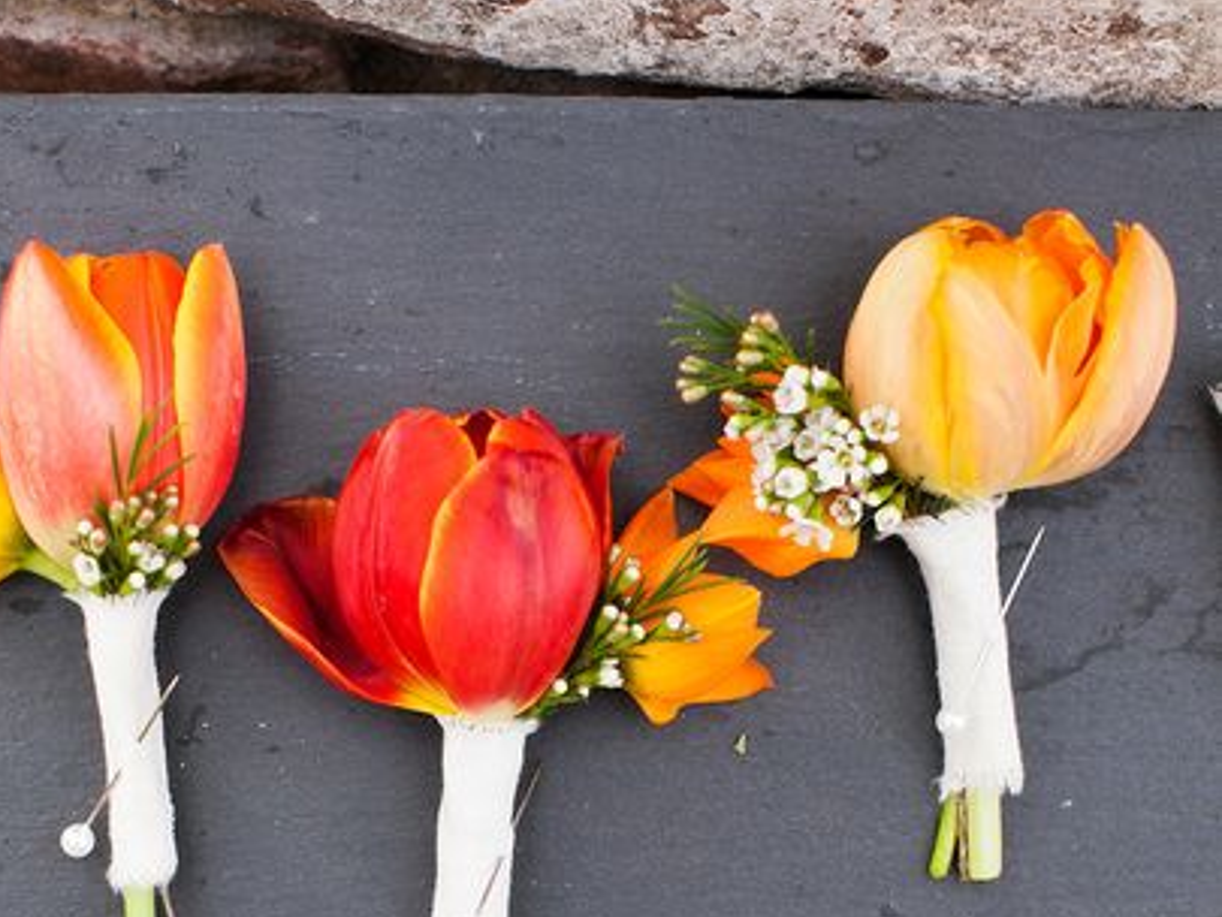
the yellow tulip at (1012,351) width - 5.6 cm.
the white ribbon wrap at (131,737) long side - 5.1 cm.
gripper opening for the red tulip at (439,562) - 6.0 cm.
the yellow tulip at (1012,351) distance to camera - 60.0 cm.
